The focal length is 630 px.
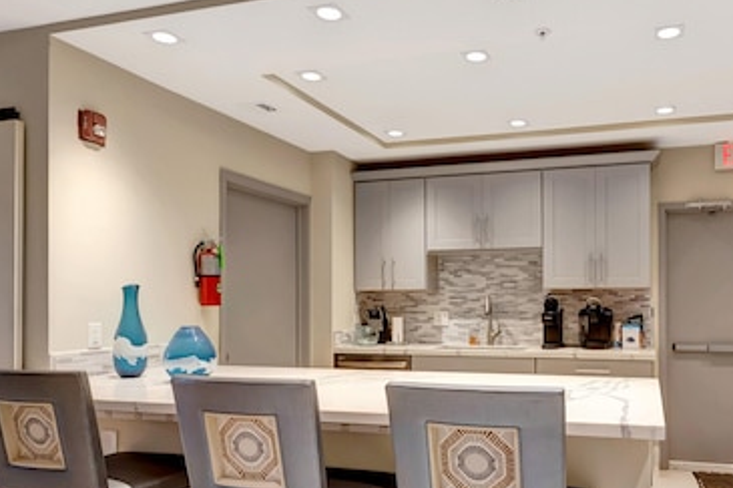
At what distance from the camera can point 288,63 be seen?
3.24m

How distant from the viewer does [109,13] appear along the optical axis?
2856mm

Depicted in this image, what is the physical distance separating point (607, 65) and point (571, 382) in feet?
5.36

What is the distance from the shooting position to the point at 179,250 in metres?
3.60

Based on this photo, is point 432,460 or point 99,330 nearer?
point 432,460

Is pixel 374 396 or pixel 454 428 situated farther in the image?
pixel 374 396

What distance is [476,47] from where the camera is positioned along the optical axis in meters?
2.90

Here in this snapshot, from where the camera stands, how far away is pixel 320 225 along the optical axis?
4.93 meters

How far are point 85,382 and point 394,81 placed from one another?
2.21 m

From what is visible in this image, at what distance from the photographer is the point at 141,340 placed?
9.73ft

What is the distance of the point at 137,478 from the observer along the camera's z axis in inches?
86.1

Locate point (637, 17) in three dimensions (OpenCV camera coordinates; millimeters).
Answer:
(1105, -923, 2490)

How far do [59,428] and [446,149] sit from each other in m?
3.44

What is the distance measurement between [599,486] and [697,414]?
308 cm

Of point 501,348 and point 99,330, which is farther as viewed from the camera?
point 501,348

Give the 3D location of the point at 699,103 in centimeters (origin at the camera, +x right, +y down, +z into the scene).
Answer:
(197, -84, 351)

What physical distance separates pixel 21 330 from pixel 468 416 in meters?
2.27

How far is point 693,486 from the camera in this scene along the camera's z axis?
3.84 meters

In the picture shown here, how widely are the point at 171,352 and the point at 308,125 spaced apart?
2.00 meters

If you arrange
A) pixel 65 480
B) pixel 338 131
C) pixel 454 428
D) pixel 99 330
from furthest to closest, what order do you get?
pixel 338 131
pixel 99 330
pixel 65 480
pixel 454 428

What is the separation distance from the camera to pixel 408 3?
2512 millimetres

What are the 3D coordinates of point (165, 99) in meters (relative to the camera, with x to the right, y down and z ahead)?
(-1.03, -0.75, 3.64)

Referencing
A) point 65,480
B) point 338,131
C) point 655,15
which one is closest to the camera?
point 65,480
